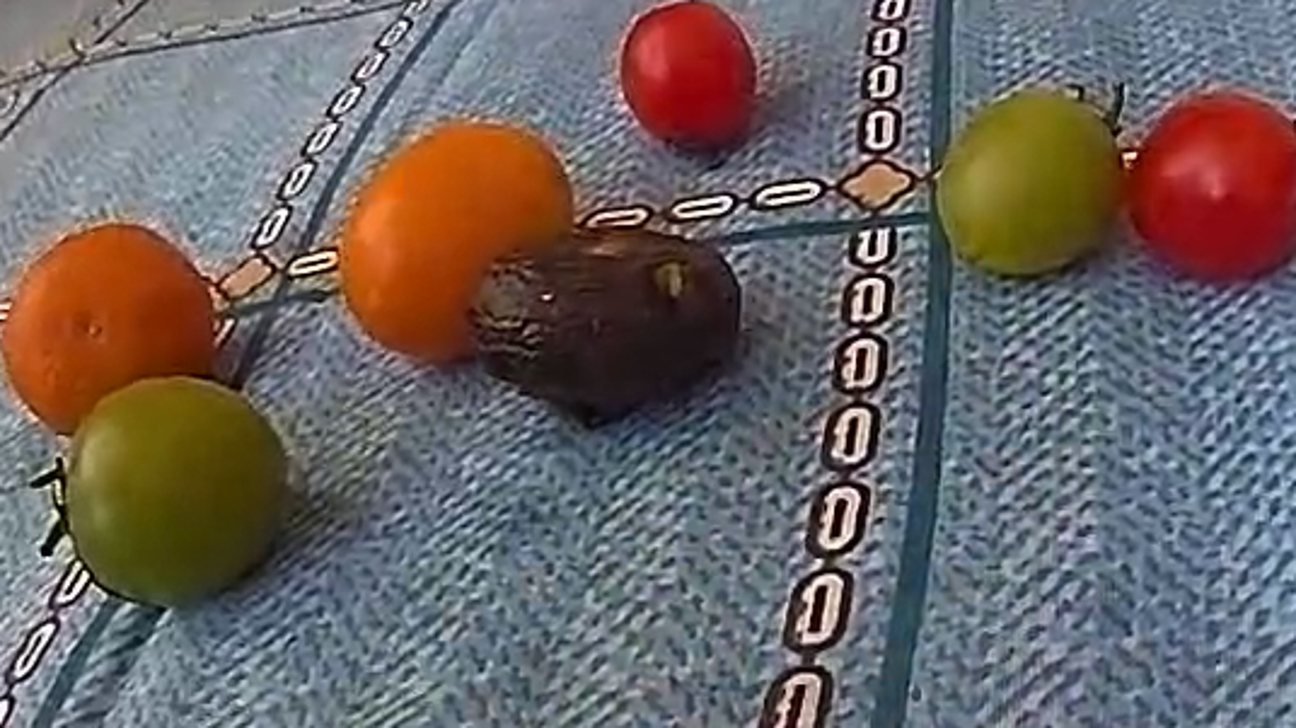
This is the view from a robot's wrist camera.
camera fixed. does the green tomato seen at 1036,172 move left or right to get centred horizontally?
Left
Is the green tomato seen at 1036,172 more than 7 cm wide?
Nope
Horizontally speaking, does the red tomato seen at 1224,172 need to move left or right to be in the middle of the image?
Left
